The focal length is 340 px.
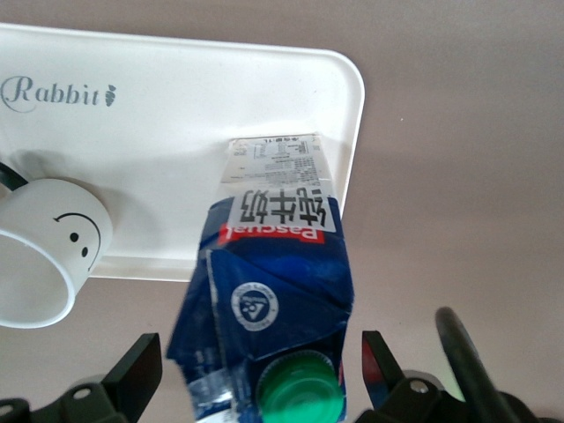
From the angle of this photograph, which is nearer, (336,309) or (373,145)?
(336,309)

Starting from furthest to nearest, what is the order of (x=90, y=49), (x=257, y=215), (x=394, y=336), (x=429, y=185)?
(x=394, y=336), (x=429, y=185), (x=90, y=49), (x=257, y=215)

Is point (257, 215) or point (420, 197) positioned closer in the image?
point (257, 215)

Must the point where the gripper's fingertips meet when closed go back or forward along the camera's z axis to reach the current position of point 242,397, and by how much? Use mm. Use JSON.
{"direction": "back", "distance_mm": 43}

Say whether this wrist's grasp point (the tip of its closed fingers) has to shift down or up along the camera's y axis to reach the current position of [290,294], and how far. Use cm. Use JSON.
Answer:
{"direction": "up", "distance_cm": 2.9}

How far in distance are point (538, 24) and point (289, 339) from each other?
28.7 cm

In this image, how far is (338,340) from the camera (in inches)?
4.99

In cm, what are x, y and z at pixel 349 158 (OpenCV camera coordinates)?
(5.5, -4.6, 28.9)

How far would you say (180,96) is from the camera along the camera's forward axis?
0.868 feet

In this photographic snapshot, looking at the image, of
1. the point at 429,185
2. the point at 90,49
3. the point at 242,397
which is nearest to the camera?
the point at 242,397

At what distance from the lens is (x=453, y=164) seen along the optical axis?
30.1 cm

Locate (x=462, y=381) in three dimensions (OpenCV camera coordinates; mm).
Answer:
(53, 50, 100)

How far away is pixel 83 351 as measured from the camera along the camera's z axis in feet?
1.373

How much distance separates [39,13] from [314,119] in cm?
20.9

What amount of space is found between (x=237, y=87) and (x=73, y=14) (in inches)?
4.84

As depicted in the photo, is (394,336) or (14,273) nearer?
(14,273)

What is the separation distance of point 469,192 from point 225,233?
0.848 feet

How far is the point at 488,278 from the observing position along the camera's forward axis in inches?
14.63

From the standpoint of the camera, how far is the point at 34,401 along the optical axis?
0.470 m

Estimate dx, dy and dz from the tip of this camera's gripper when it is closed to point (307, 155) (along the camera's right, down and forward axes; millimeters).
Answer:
(27, -100, 78)

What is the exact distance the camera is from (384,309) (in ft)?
1.285

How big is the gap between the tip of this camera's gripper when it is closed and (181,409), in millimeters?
416

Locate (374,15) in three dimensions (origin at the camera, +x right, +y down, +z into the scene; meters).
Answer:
(0.064, -0.141, 0.242)

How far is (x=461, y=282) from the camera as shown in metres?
0.373

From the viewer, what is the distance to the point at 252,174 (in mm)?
217

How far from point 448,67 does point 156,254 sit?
1.010ft

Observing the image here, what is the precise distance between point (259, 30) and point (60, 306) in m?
0.256
